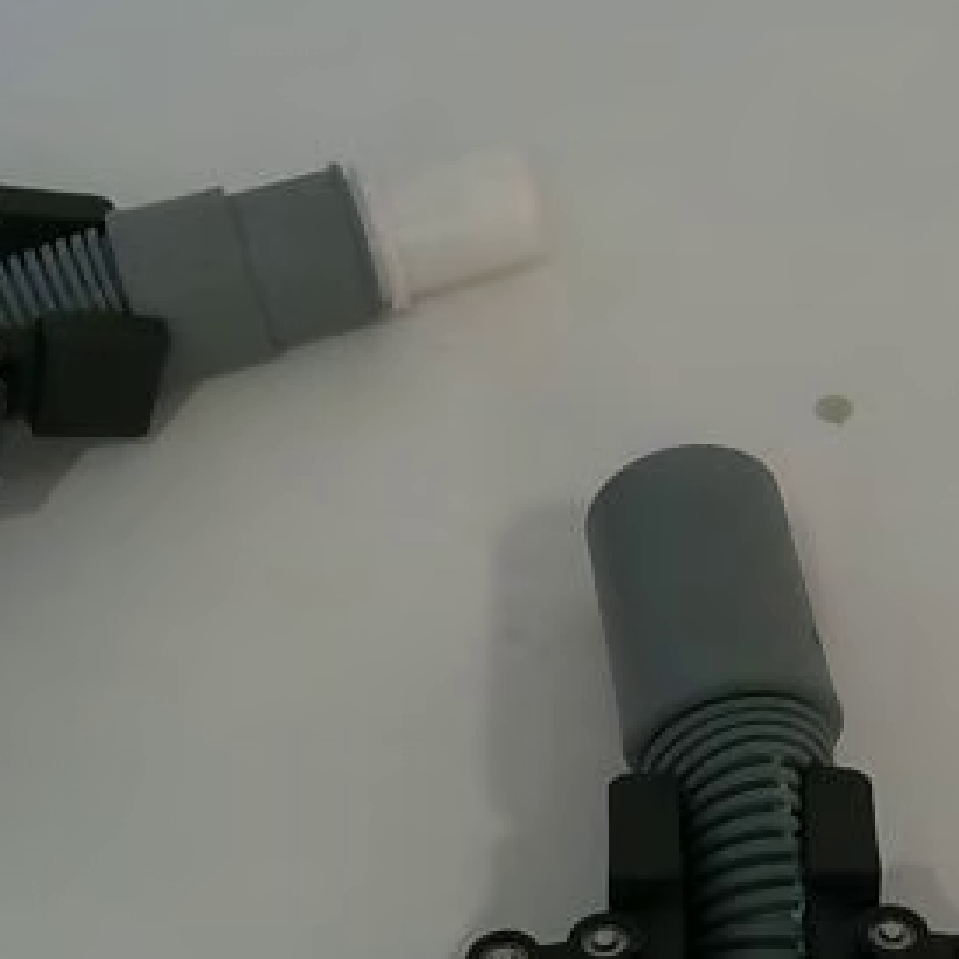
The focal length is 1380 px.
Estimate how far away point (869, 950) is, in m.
0.148
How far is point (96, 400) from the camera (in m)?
0.185
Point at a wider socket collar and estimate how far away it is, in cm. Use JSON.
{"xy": [708, 596], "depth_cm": 17.4}
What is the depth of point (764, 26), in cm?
24.3
